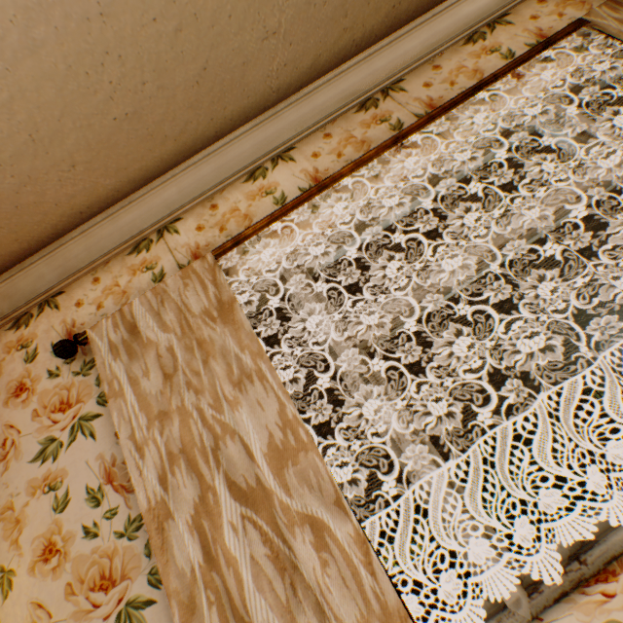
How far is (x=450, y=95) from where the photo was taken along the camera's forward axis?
6.01 feet

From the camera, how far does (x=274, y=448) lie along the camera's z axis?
3.99 ft

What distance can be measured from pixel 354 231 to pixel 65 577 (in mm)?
2038

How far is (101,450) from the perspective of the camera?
1.46 meters

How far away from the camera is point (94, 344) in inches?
60.3

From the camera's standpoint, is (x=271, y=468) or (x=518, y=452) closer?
(x=271, y=468)

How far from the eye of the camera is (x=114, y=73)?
1.40m

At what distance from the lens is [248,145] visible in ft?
6.21

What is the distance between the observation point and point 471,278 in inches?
60.0

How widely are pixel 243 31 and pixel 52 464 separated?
2.28 metres

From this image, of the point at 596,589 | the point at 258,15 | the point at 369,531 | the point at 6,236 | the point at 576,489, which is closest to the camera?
the point at 596,589

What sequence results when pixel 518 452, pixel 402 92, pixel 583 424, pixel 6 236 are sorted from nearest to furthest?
pixel 6 236, pixel 402 92, pixel 583 424, pixel 518 452

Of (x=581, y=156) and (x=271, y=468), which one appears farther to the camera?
(x=581, y=156)

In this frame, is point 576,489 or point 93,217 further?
point 576,489

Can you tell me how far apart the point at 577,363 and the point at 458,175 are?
128 feet

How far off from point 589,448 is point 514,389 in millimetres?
31534

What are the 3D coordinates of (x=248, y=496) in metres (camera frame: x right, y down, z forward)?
(-0.24, 0.71, 1.19)

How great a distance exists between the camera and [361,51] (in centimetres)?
192

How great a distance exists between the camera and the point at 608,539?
1.07 m

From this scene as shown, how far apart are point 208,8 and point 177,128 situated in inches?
21.7

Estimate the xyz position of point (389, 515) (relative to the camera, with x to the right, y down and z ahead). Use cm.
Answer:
(583, 1516, 2316)

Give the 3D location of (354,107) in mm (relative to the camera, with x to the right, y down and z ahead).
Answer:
(269, -1267, 1935)

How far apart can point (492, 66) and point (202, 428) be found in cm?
253
